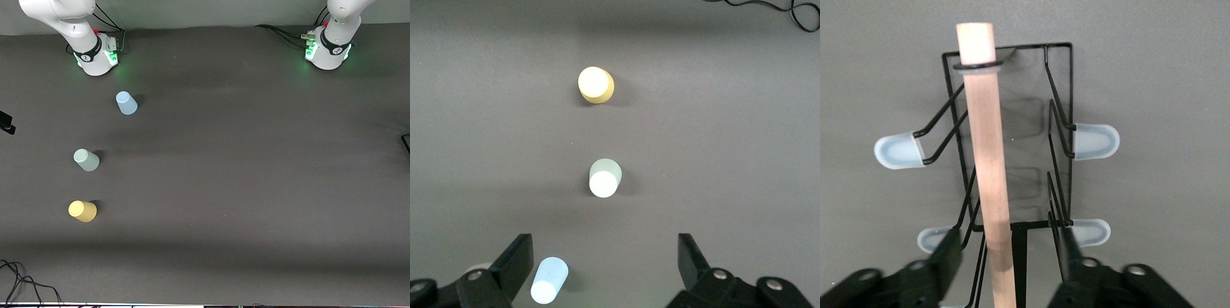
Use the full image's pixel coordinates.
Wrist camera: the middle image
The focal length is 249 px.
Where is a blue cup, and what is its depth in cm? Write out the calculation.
Position in the image: (549, 280)
Edge pixels: (535, 274), (561, 287)
Apparent size = sqrt((561 - 535)**2 + (287 - 274)**2) = 29 px
Physical size ~ 6.7 cm
Distance = focal length * physical size / apparent size = 249 * 6.7 / 29 = 57.5 cm
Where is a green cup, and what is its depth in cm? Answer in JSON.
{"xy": [604, 177], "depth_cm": 50.4}
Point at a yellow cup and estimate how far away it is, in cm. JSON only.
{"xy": [595, 85], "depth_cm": 46.2}
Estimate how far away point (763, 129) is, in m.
0.560
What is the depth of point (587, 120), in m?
0.563
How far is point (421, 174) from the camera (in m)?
0.590
